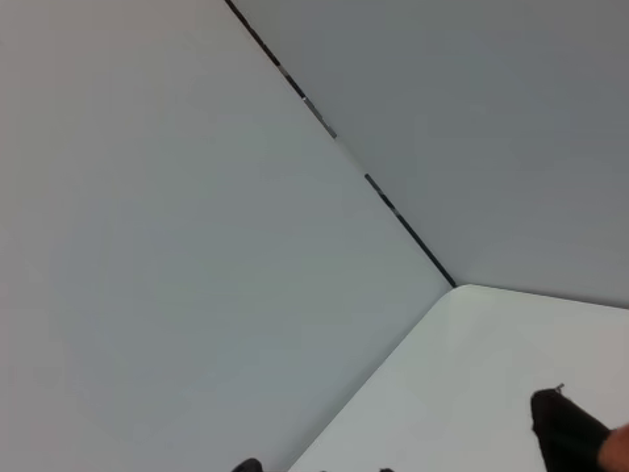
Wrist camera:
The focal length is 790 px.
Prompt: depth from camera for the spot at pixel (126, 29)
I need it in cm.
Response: 64.3 centimeters

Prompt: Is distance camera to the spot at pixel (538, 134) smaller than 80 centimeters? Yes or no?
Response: Yes

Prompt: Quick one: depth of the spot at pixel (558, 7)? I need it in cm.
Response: 40.0 centimeters

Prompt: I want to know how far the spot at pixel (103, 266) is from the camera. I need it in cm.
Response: 64.3 centimeters

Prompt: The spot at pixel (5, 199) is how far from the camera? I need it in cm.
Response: 61.2 centimeters

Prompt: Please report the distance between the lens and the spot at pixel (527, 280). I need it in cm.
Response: 65.1 centimeters

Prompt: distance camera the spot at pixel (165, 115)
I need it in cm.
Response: 65.8 centimeters

